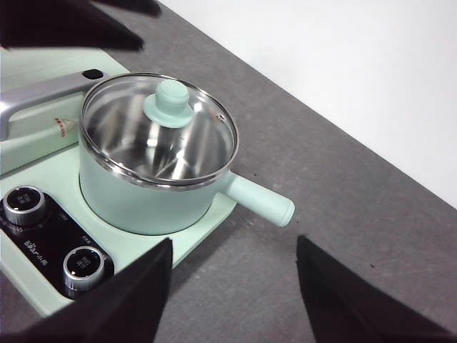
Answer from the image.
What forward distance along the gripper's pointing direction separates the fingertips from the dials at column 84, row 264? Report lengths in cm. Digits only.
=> 12.8
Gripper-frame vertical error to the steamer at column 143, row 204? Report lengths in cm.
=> 6.5 down
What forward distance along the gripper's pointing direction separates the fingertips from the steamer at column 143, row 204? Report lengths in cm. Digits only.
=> 16.4
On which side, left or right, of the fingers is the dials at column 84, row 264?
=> left
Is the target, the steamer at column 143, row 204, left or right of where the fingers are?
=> left
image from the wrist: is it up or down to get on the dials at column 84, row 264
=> down
